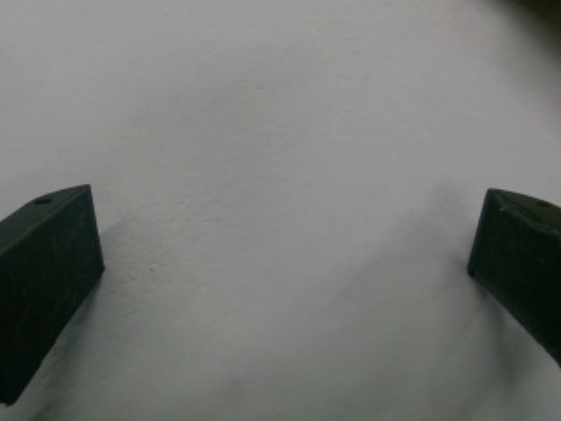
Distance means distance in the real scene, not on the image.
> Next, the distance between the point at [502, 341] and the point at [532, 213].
37 mm.
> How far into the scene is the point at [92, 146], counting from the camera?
108 mm.
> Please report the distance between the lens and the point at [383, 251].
101 mm.
